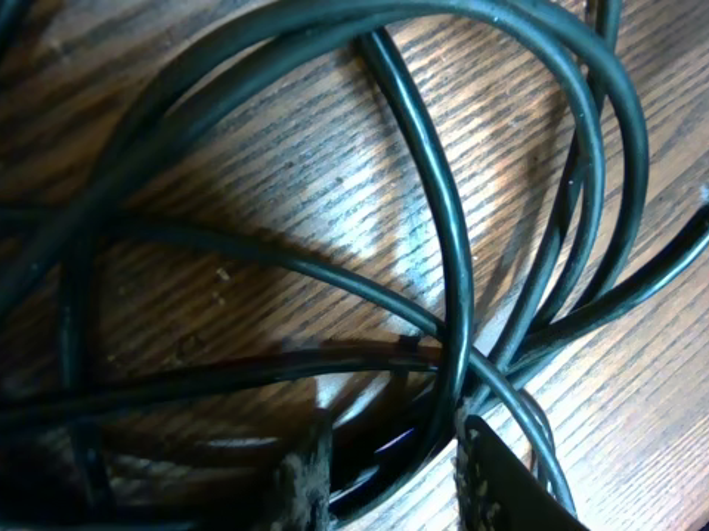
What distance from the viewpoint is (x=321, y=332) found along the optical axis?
0.093 m

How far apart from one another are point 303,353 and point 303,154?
0.038 metres

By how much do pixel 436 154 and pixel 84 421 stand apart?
0.070 m

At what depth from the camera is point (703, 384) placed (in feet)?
0.504

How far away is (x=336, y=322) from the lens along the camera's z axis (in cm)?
9.3

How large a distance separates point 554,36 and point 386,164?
3.4 centimetres

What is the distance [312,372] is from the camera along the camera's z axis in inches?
3.62

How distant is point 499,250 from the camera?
9.9 centimetres

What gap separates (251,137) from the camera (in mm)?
75

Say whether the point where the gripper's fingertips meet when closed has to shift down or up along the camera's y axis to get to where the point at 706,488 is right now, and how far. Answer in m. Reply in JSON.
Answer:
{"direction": "down", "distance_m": 0.062}

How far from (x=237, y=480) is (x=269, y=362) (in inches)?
1.14

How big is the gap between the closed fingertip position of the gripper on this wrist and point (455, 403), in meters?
0.015

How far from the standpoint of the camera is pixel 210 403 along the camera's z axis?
9.1cm

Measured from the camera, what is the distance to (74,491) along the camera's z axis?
3.49 inches

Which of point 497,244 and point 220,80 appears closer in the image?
point 220,80

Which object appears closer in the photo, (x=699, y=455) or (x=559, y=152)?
(x=559, y=152)

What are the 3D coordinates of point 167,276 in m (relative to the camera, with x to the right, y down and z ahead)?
(-0.029, 0.002, 0.079)

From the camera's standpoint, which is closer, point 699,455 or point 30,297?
point 30,297

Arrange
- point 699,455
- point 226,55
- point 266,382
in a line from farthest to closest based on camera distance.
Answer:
point 699,455 > point 266,382 > point 226,55

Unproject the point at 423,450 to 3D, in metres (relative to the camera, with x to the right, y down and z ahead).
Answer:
(0.015, 0.041, 0.105)

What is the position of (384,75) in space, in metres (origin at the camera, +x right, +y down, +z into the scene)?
(0.005, -0.029, 0.073)

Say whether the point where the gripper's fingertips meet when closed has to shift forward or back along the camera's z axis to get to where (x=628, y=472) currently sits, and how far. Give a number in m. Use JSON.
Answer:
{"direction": "forward", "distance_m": 0.064}

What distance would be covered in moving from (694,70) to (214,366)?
0.383 ft

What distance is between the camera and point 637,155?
8.7 centimetres

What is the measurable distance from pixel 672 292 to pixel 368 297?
95 millimetres

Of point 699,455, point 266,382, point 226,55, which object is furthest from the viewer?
point 699,455

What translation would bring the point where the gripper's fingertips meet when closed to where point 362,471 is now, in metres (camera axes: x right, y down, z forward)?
(-0.007, 0.012, 0.012)
